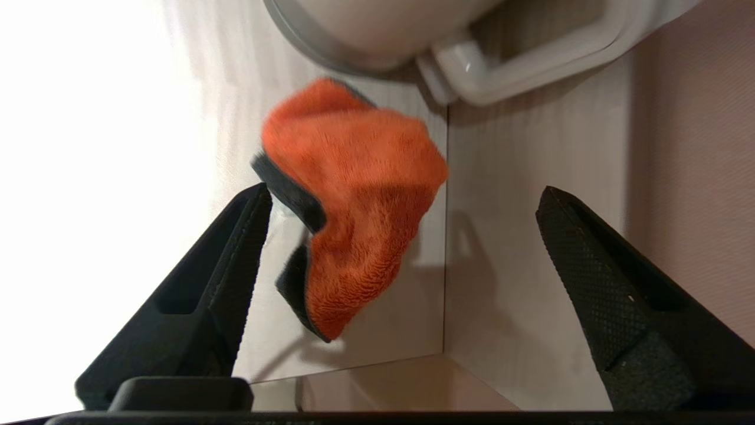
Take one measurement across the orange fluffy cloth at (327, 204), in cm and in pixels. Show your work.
True size ≈ 14.0 cm
Edges: (282, 294), (377, 108)
Apparent size = √((377 − 282)² + (294 − 108)²) = 209 px
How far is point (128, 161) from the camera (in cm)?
23.1
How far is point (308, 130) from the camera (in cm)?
23.0
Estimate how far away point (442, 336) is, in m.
0.32
